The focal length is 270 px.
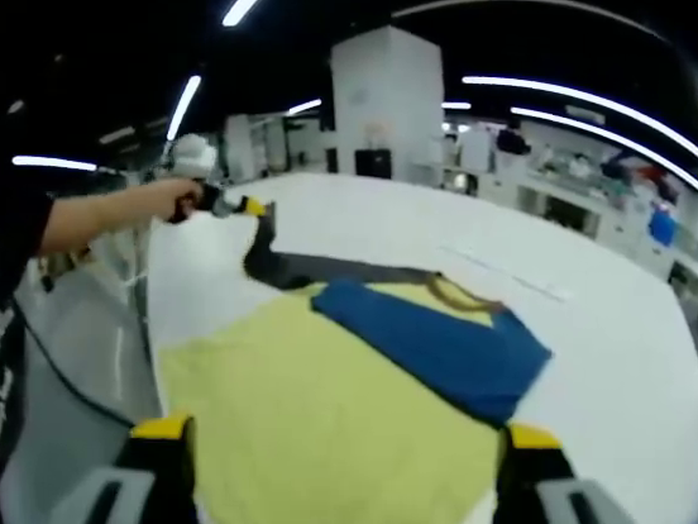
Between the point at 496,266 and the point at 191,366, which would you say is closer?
the point at 191,366

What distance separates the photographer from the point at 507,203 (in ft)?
6.563

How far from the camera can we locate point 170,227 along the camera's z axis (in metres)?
0.905

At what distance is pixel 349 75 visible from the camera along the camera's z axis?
259.1 centimetres

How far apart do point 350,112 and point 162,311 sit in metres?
3.060

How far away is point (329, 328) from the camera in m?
0.332

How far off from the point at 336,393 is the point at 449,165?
262.3 centimetres

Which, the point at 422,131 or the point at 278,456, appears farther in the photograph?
the point at 422,131

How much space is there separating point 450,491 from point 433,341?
18.0cm

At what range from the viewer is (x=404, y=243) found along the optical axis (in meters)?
0.582

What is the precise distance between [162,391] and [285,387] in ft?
0.527

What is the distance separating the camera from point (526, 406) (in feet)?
0.656

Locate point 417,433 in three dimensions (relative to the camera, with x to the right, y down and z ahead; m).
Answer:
(0.063, 0.149, 0.194)

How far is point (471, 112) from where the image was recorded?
4.539 meters

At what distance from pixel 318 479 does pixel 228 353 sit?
195 mm

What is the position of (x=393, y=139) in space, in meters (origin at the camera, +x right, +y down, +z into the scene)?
(0.496, -1.365, 2.703)

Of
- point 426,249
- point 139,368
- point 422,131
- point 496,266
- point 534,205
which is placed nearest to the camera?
point 139,368

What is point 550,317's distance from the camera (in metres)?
0.329

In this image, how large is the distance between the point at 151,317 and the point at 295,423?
347 millimetres

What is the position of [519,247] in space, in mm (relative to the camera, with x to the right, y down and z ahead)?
(429, -51, 575)

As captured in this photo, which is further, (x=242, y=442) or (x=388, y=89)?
(x=388, y=89)

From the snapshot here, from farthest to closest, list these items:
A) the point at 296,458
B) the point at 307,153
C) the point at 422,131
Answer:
1. the point at 307,153
2. the point at 422,131
3. the point at 296,458

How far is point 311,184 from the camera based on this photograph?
137.1cm
